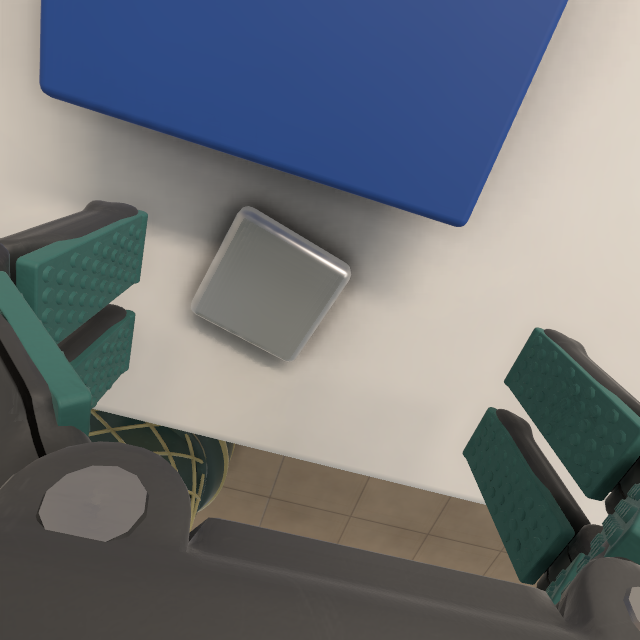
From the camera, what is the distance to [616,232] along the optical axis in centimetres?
16.8

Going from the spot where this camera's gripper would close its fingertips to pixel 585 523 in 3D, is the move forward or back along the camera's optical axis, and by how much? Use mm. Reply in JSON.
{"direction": "back", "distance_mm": 28}

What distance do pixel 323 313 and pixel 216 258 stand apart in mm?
47

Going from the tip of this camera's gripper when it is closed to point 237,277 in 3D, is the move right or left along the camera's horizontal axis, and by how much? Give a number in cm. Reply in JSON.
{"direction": "left", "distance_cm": 3.4}

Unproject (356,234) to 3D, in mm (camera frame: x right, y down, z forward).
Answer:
(15, -34, 170)

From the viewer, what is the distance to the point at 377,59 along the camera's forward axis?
0.370 feet

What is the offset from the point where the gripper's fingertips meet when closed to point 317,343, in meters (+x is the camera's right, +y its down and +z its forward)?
(-0.003, 0.002, 0.063)

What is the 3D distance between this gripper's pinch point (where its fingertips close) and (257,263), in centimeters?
5.2

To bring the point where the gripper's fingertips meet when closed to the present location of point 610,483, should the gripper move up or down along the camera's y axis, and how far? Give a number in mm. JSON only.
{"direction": "down", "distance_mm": 26}

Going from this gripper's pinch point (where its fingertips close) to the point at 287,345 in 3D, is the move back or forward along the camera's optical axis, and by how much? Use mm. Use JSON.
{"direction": "forward", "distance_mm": 50}

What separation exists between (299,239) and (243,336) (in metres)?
0.047

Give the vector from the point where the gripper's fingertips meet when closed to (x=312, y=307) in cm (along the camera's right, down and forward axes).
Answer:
(-0.5, -1.3, 4.2)

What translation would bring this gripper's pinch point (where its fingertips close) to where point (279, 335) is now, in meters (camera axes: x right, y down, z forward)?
(-0.018, -0.002, 0.048)

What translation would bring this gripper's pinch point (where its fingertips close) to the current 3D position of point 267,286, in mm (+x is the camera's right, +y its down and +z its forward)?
(-22, -21, 39)

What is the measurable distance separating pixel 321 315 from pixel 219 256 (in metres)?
0.046

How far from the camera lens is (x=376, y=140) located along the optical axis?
0.121 metres

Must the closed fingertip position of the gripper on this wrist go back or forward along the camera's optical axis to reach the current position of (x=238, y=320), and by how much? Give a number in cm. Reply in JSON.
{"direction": "forward", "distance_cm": 4.5}

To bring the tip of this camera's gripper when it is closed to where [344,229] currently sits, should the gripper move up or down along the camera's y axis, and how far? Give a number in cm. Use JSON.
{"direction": "up", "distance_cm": 4.4}

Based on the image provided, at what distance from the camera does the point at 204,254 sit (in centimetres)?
17.5

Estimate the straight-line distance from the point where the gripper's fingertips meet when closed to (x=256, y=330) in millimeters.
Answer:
55
